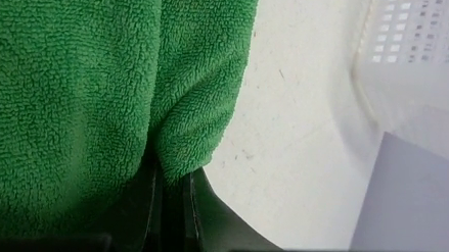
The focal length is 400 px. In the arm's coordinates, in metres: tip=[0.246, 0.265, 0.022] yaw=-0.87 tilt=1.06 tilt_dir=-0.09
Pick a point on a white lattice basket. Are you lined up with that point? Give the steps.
White lattice basket: at (424, 59)
Where the gripper would land if lowered vertically: (173, 169)
Error right in the picture ~ 0.285 m
Error up in the picture ~ 0.029 m
Picture right, in the arm's axes = (cos(yaw), sin(yaw)) = (cos(-0.87), sin(-0.87)) = (0.645, -0.764)
Picture up, in the arm's axes = (-sin(yaw), cos(yaw)) = (0.764, 0.645)
Move = error right * picture right + error up * picture up = 0.285 * (0.645, -0.764) + 0.029 * (0.764, 0.645) = (0.206, -0.199) m
New position = tip + move = (0.246, 0.265) + (0.206, -0.199) = (0.452, 0.066) m
Length of the move = sqrt(0.206**2 + (-0.199)**2) = 0.286 m
Lined up (within 0.02 m)? 0.286 >= 0.02, so no
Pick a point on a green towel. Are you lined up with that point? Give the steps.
Green towel: at (49, 22)
Where the gripper would land if lowered vertically: (173, 169)
Error right in the picture ~ -0.051 m
Error up in the picture ~ 0.052 m
Picture right, in the arm's axes = (cos(yaw), sin(yaw)) = (cos(-0.87), sin(-0.87)) = (0.645, -0.764)
Picture up, in the arm's axes = (-sin(yaw), cos(yaw)) = (0.764, 0.645)
Move = error right * picture right + error up * picture up = -0.051 * (0.645, -0.764) + 0.052 * (0.764, 0.645) = (0.007, 0.073) m
New position = tip + move = (0.246, 0.265) + (0.007, 0.073) = (0.253, 0.338) m
Length of the move = sqrt(0.007**2 + 0.073**2) = 0.073 m
Lined up (within 0.02 m)? 0.073 >= 0.02, so no
